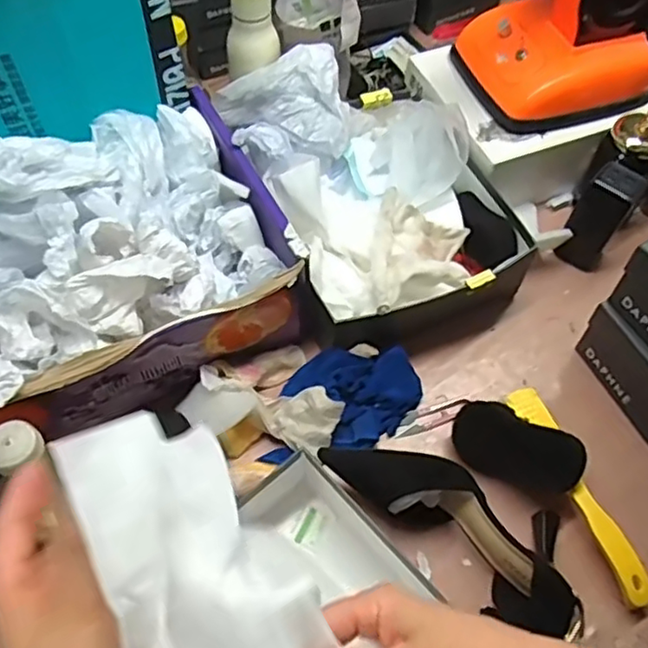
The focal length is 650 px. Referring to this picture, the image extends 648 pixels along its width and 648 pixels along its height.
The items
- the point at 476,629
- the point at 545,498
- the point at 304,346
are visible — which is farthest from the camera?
the point at 304,346

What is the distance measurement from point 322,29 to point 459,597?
66.7cm

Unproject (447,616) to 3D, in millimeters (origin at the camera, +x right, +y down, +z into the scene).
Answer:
(66, 156, 347)

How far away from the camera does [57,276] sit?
0.593 metres

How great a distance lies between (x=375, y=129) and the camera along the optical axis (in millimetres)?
851

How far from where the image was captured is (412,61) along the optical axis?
874 mm

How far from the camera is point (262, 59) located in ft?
2.674

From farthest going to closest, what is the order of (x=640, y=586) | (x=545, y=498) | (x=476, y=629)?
(x=545, y=498)
(x=640, y=586)
(x=476, y=629)

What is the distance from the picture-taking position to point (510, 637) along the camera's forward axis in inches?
13.27

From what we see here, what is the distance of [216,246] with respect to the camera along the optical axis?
702 millimetres

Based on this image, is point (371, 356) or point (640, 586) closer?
point (640, 586)

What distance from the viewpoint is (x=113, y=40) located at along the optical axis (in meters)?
0.662

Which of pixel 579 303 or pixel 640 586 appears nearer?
pixel 640 586

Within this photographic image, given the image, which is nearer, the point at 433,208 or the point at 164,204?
the point at 164,204

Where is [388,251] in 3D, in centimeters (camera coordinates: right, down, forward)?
(7.2, -8.1, 72.5)

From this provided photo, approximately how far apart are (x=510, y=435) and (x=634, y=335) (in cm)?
16.6

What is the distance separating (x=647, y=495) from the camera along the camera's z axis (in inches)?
26.48

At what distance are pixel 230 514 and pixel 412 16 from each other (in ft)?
2.868

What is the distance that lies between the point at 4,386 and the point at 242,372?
0.758 feet

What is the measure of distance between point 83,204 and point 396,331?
35.6cm

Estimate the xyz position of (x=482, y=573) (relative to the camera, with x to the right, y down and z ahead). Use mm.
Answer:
(155, 244, 633)

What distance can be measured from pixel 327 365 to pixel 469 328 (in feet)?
0.632

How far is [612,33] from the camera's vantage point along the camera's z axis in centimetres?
76.2
